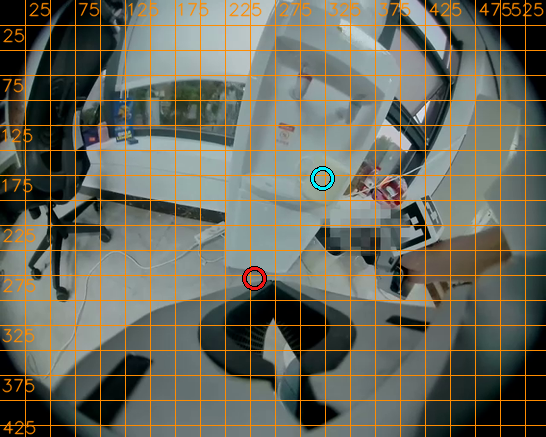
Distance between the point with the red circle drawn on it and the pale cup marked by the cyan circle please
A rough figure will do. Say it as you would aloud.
fifty-two centimetres

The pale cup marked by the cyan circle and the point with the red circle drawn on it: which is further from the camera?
the point with the red circle drawn on it

